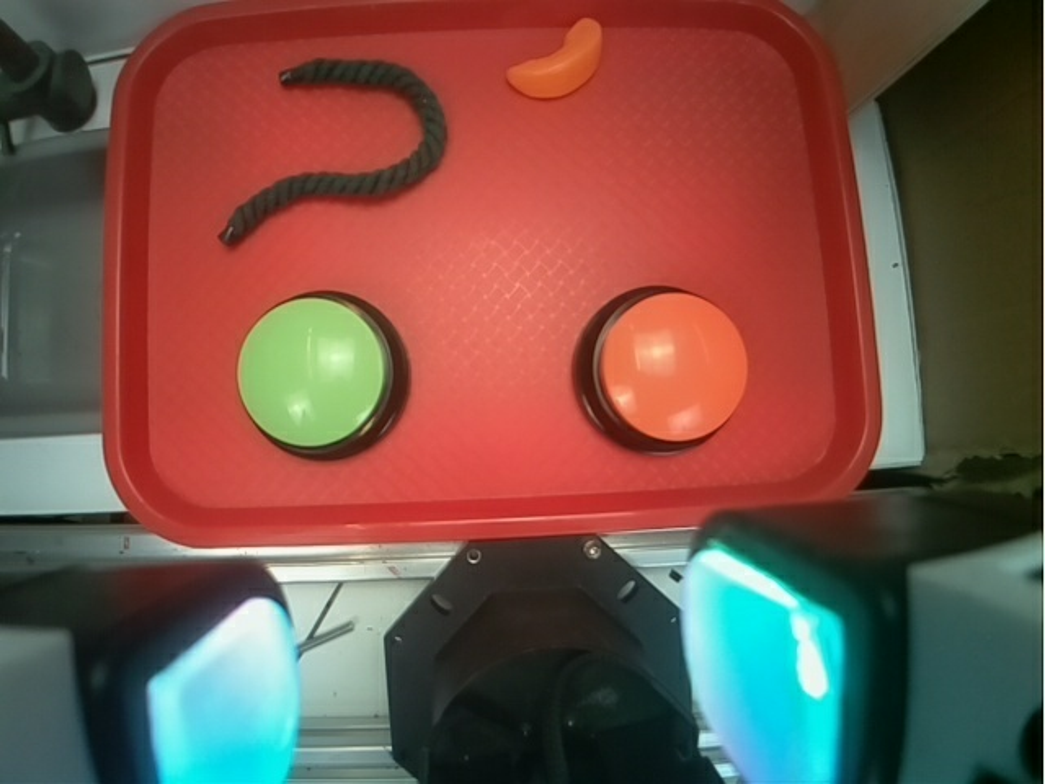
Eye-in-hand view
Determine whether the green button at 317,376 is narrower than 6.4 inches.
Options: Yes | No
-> Yes
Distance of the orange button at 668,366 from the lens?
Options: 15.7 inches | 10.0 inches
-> 10.0 inches
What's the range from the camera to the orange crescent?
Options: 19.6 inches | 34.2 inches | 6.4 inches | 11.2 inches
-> 11.2 inches
